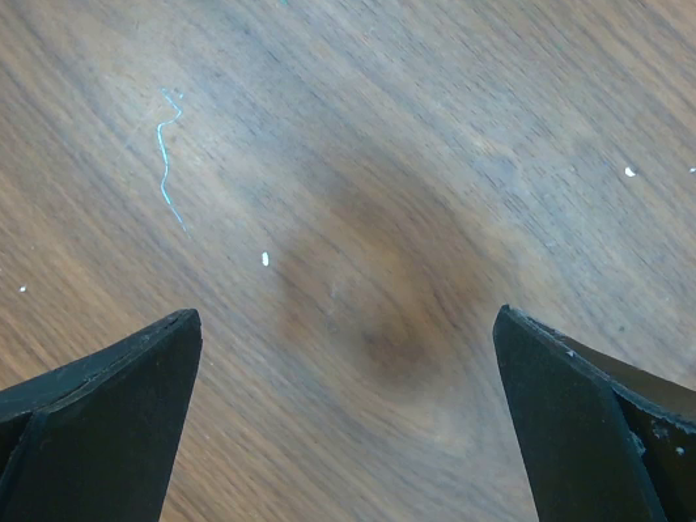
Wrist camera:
Query: quick check: the point at (677, 301) or the point at (208, 382) closer to cam?
A: the point at (677, 301)
B: the point at (208, 382)
Result: A
Query: quick check: the point at (551, 491) or the point at (629, 428) closer to cam?
A: the point at (629, 428)
B: the point at (551, 491)
Result: A
Query: Along the viewing direction, how far away is the point at (39, 186)?
A: 39 cm
B: 22 cm
Result: B
Query: How far from the camera would you say the point at (529, 271) is?
A: 39 cm
B: 19 cm
C: 10 cm
D: 79 cm
Result: B
Query: depth from camera for the point at (465, 219)
A: 5 cm
B: 19 cm
C: 10 cm
D: 3 cm
Result: B
